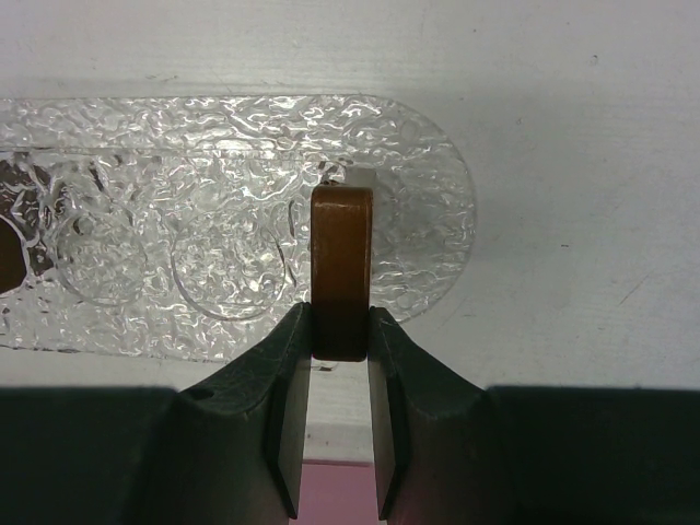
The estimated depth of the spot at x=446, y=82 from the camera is 193 mm.
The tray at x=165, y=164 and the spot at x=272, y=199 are 56 mm apart.
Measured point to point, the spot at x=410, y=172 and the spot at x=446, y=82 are 43 mm apart.
